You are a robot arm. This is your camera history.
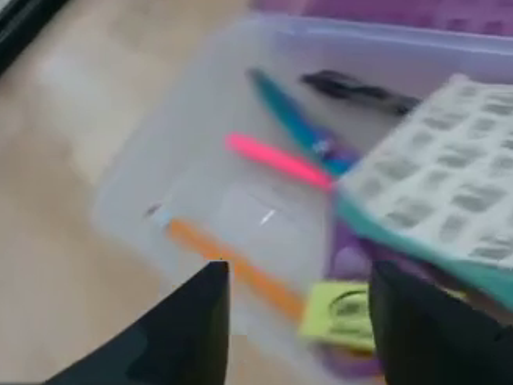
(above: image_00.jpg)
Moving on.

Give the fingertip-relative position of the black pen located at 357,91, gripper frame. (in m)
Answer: right: 0.038, up: 0.018, forward: 0.136
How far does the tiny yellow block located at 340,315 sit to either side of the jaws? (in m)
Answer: right: 0.018
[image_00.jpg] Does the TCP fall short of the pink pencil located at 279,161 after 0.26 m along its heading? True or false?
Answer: false
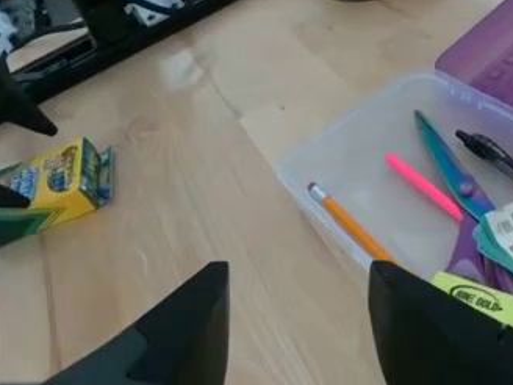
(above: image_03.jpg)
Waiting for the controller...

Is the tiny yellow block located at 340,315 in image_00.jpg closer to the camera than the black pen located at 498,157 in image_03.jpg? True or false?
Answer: true
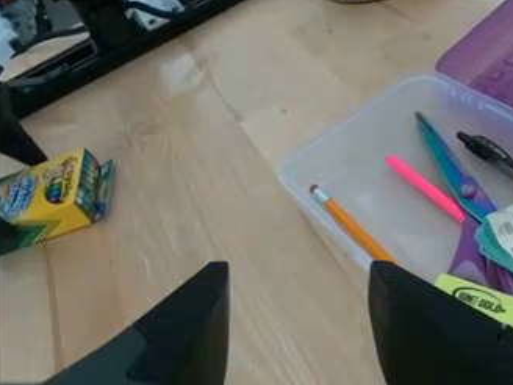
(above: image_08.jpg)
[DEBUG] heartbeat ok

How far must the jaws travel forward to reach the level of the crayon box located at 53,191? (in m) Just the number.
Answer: 0.290
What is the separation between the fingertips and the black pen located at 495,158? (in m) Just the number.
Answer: 0.252
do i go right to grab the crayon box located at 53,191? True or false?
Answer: false
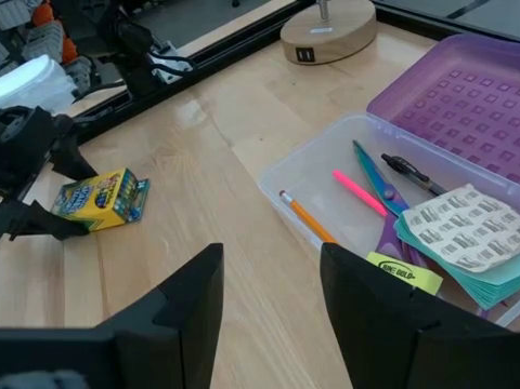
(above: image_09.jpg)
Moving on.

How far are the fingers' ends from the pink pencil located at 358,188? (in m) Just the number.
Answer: 0.232
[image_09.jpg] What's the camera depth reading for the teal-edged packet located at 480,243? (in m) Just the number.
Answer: 0.226
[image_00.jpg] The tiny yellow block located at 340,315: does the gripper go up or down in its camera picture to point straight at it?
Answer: down
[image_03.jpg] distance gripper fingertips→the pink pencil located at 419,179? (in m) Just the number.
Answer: 0.233
